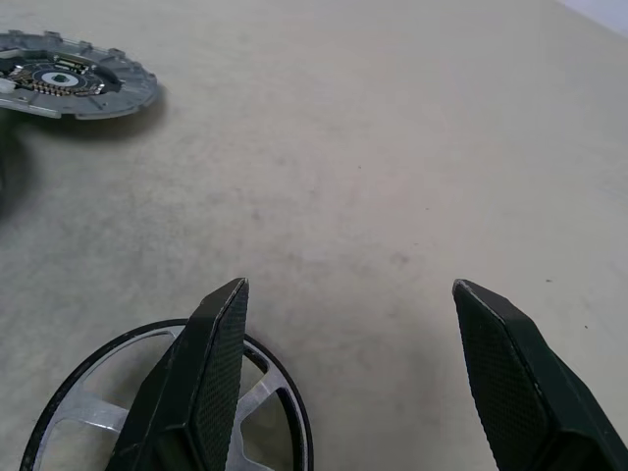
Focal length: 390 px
Query: dist the surface at column 125, row 320 to the surface at column 93, row 80? Round it. Say it as you would aloud.
Result: thirteen centimetres
Query: dist the surface at column 205, row 228 to the surface at column 271, row 215? Round it. Say it as you would aloud.
Result: three centimetres
Query: dist the surface at column 211, row 162 to the surface at column 204, row 147? Round it. Say it as you would aloud.
Result: one centimetre
Query: Say the depth of the surface at column 271, row 215. Round it. Say it as you would aloud.
Result: seventeen centimetres
Query: Which of the surface at column 125, row 320 and the surface at column 205, row 228 is at the front, depth-wise?
Result: the surface at column 125, row 320
Query: how far away is the surface at column 211, row 162 from the camera in this shot
Round it. Say it as you would aloud.
Result: nineteen centimetres
